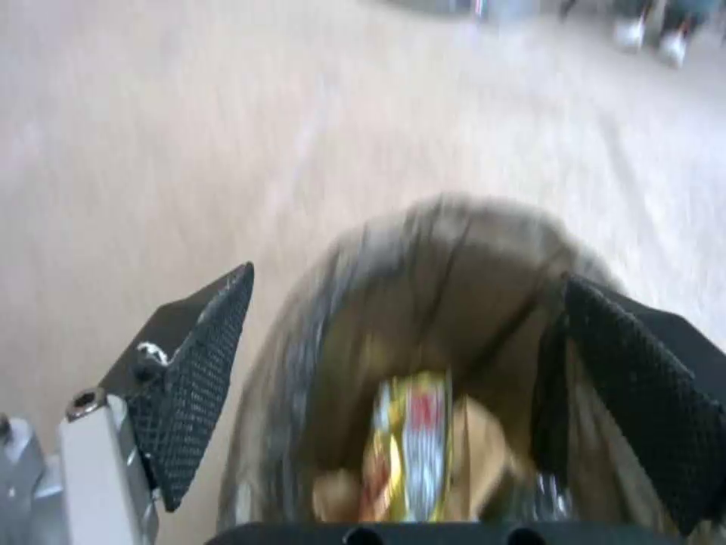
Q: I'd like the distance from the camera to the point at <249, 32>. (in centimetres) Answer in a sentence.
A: The depth of the point at <249, 32> is 94.4cm.
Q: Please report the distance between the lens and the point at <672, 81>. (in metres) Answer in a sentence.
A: In this image, the depth of the point at <672, 81> is roughly 1.149m.
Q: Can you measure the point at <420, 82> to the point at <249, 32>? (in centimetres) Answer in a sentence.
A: Taking depth into account, the point at <420, 82> and the point at <249, 32> are 44.8cm apart.
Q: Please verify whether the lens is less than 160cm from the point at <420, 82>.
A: yep
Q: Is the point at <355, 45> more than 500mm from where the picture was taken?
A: yep
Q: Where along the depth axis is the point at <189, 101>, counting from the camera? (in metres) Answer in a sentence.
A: The z-distance from the camera to the point at <189, 101> is 0.750m.
